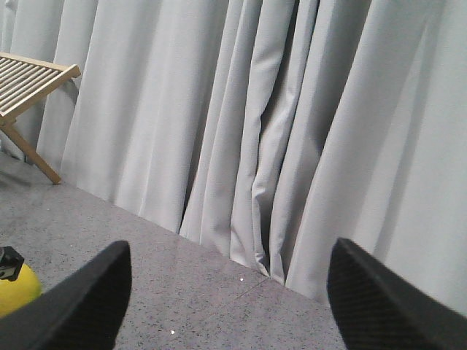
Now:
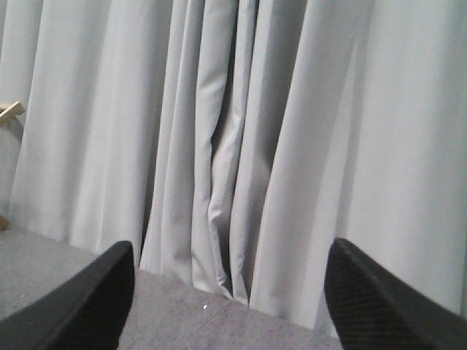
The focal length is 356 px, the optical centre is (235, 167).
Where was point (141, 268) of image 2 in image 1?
[181, 235]
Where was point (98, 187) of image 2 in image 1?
[145, 153]
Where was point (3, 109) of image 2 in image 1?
[60, 71]
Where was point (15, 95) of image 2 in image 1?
[73, 58]
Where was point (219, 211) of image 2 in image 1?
[263, 188]
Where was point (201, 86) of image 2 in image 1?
[256, 61]
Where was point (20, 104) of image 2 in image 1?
[77, 67]
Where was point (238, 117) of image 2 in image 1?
[291, 96]
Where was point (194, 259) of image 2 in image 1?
[233, 232]
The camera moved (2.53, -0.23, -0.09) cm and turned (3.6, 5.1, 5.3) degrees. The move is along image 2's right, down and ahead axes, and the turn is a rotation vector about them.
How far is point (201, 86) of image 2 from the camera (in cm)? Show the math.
Match in image 1: (256, 61)
Lens distortion: small
Without the rotation = (256, 61) rotated by (-3.6, -5.1, -5.3) degrees = (216, 85)
Disparity in x = 216 − 201 = 15 px
Pixels from centre = 216 − 235 = -19 px
Depth = (focal length × move right − pixels from centre × move ahead) ÷ disparity = (356 × 2.53 − (-19) × (-0.09)) ÷ 15 = (900.68 − 1.71) ÷ 15 = 898.97 ÷ 15 = 59.9 cm
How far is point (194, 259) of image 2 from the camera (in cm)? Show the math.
Match in image 1: (233, 232)
Lens distortion: small
Without the rotation = (233, 232) rotated by (-3.6, -5.1, -5.3) degrees = (208, 257)
Disparity in x = 208 − 194 = 14 px
Pixels from centre = 208 − 235 = -27 px
Depth = (focal length × move right − pixels from centre × move ahead) ÷ disparity = (356 × 2.53 − (-27) × (-0.09)) ÷ 14 = (900.68 − 2.43) ÷ 14 = 898.25 ÷ 14 = 64.2 cm
